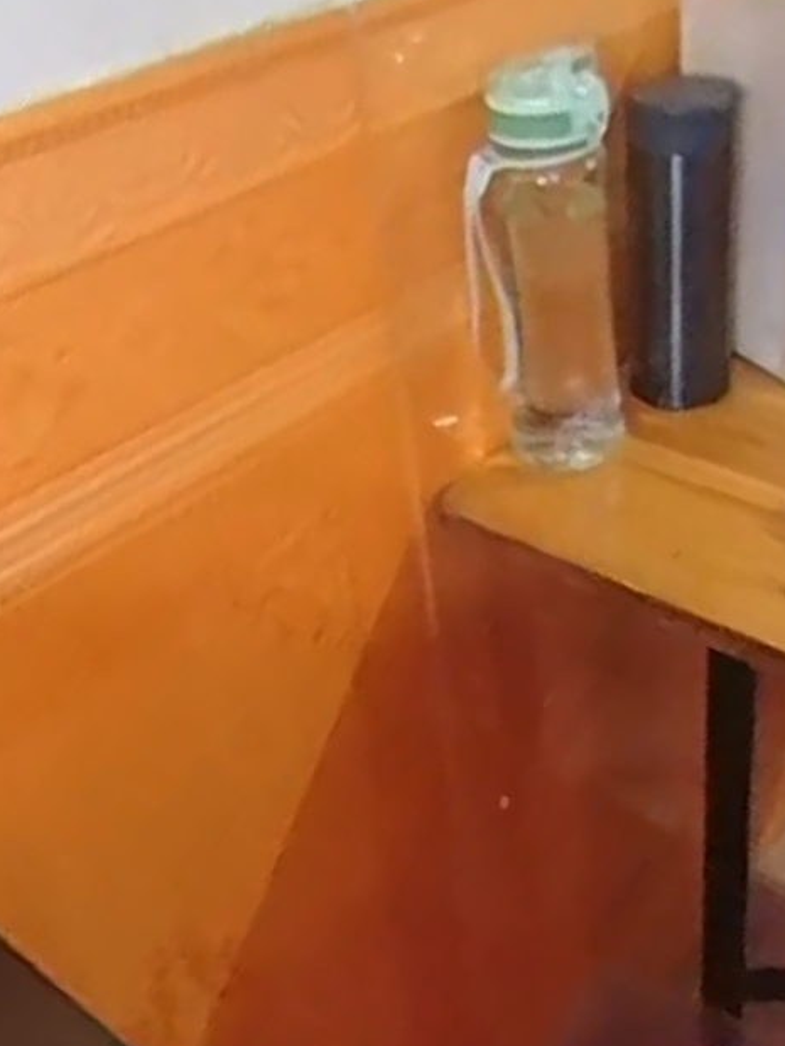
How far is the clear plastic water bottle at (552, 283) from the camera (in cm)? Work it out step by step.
Opposite edges: (539, 54), (554, 470)
Physical size ≈ 23.3 cm
Size in the image = √((554 - 539)² + (470 - 54)²) = 416 px
Focal length ≈ 1330 px
Distance = focal length · physical size / size in the image = 1330 · 23.3 / 416 = 74.5 cm
